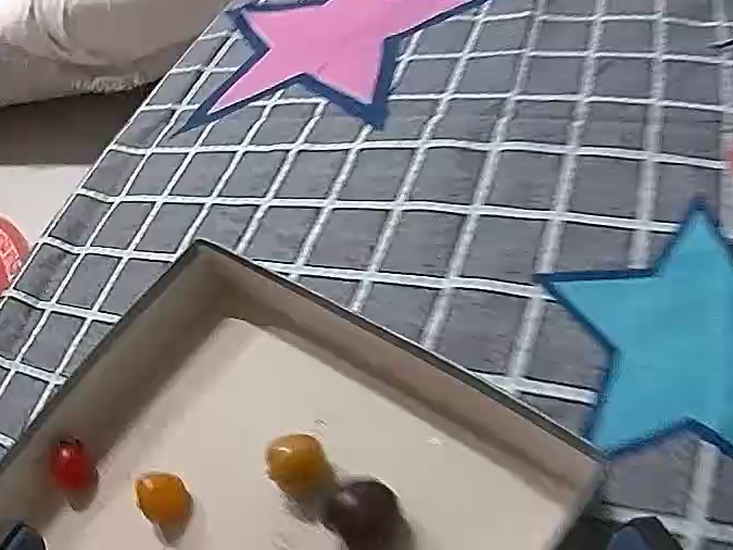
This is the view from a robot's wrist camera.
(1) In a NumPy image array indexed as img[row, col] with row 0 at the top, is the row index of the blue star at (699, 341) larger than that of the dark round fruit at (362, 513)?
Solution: no
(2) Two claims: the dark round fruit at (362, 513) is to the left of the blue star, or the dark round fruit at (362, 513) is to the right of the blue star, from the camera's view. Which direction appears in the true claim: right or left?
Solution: left
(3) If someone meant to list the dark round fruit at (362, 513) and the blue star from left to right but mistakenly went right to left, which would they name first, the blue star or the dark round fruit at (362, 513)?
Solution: the blue star
